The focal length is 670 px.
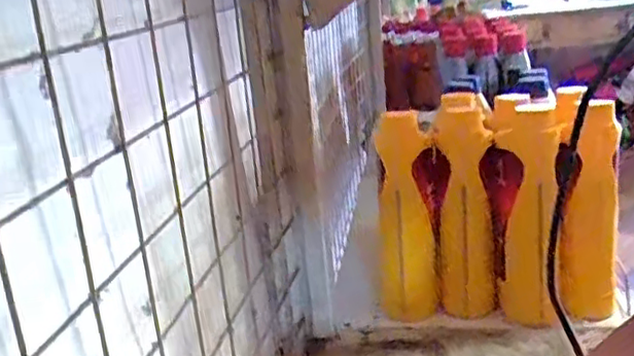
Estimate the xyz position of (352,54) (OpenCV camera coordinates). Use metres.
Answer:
(0.080, -0.280, 1.522)

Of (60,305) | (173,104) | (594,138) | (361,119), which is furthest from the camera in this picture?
(361,119)

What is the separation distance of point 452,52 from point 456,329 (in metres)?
0.650

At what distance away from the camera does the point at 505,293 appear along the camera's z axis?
76.9 cm

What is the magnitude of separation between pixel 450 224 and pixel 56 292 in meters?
0.496

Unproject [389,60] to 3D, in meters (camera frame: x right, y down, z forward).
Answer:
(0.190, -0.308, 1.763)

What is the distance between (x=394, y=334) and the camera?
755 millimetres

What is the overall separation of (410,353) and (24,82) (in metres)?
0.535

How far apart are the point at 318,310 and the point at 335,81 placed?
779mm

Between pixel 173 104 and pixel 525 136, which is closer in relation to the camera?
pixel 173 104

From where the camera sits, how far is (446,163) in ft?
2.434

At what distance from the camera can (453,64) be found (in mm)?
1254

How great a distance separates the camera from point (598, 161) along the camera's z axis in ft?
2.405

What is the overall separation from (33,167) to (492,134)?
1.728 ft

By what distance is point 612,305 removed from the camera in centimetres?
74.5

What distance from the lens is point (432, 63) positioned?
1.942 meters

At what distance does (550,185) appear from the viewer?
2.452 ft

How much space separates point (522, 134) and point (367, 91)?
938 mm

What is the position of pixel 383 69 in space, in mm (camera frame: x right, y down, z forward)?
(171, -280, 1739)

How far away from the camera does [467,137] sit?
0.740 m

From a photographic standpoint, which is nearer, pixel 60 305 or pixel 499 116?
pixel 60 305

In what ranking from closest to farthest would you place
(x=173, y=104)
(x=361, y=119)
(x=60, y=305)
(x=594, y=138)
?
(x=60, y=305), (x=173, y=104), (x=594, y=138), (x=361, y=119)
